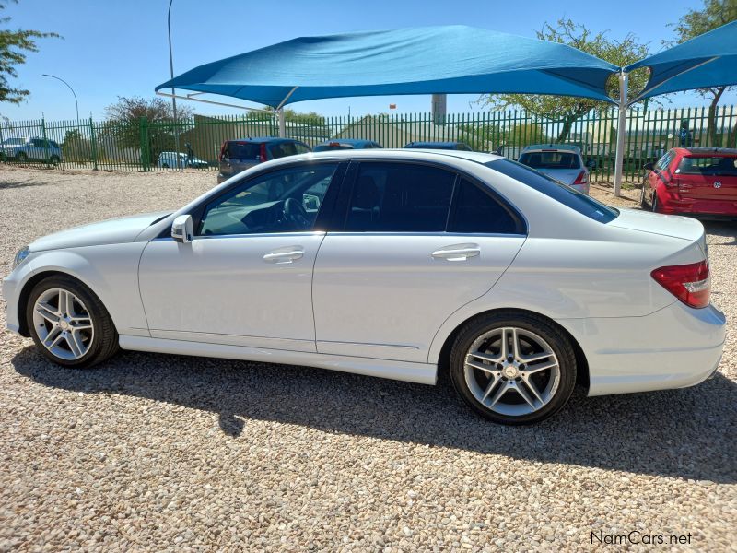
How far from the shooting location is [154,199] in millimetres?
15781

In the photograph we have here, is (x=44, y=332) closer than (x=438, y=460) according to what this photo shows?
No

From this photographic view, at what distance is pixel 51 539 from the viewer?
94.6 inches

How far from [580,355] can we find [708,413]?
0.98 metres

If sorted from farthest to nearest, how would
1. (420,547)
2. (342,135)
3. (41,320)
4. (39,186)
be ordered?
1. (342,135)
2. (39,186)
3. (41,320)
4. (420,547)

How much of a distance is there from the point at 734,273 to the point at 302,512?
254 inches

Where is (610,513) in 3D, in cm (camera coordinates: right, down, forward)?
(105, 103, 254)

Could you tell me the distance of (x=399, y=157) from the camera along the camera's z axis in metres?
3.49

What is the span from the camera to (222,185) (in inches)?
146

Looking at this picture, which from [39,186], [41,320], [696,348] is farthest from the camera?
[39,186]

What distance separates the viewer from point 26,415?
344 cm

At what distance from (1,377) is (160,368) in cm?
103

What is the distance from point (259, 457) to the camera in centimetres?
300

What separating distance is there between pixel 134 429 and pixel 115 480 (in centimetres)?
50

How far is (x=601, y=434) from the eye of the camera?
3.20m

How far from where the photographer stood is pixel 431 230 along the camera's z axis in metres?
3.26

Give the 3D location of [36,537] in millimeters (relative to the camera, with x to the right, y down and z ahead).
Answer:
(-1367, 1075, 2416)

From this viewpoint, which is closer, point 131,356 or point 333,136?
point 131,356

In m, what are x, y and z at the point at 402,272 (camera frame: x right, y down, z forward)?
(0.18, -0.02, 3.19)

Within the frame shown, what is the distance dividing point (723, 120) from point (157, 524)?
18051 mm

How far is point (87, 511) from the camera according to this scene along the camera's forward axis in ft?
8.44

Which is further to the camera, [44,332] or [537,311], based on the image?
[44,332]

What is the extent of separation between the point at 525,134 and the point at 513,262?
17731 mm
